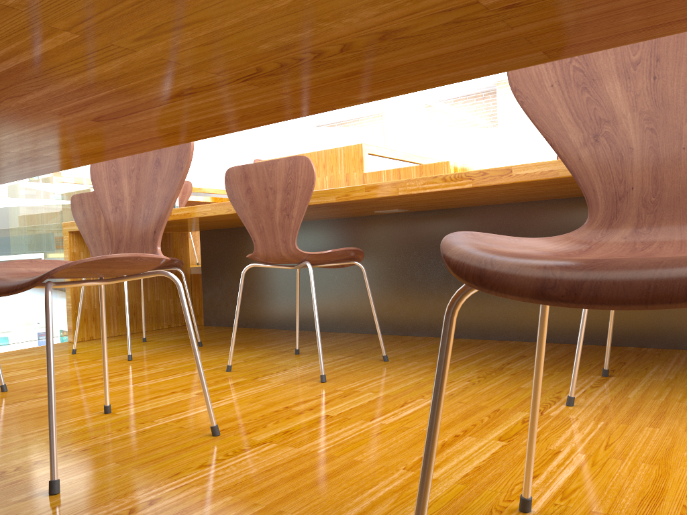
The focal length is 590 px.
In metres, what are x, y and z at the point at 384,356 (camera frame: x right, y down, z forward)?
(0.14, 0.35, 2.08)

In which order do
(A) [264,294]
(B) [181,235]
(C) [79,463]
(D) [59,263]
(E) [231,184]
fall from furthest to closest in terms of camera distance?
(B) [181,235] > (A) [264,294] > (E) [231,184] > (D) [59,263] > (C) [79,463]

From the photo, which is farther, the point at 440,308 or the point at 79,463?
the point at 440,308

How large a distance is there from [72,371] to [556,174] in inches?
69.9

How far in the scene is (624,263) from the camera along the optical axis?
49 cm

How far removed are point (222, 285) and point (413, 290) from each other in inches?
48.6

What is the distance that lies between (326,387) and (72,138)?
1102 millimetres

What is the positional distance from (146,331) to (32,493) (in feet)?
7.80

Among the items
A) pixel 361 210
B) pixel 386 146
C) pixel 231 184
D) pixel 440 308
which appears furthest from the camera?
pixel 386 146

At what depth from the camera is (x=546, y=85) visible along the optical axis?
0.80 meters

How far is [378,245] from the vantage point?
276 centimetres

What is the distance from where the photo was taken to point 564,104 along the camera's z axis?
2.59 feet

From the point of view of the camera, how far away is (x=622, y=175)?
2.42 ft

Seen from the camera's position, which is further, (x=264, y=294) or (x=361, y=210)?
(x=264, y=294)

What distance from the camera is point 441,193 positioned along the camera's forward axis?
6.05 ft

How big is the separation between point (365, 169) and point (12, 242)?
1.74m

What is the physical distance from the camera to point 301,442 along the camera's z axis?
48.2 inches

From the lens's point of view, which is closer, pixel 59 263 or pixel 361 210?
pixel 59 263

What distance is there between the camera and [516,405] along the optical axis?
143 centimetres

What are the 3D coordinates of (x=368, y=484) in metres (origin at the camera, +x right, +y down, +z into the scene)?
(0.04, 0.38, 0.99)

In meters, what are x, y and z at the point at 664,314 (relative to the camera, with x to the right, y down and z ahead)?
(1.12, 0.20, 2.08)

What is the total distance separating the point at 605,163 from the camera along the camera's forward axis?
29.6 inches

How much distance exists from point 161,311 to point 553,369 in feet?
7.60
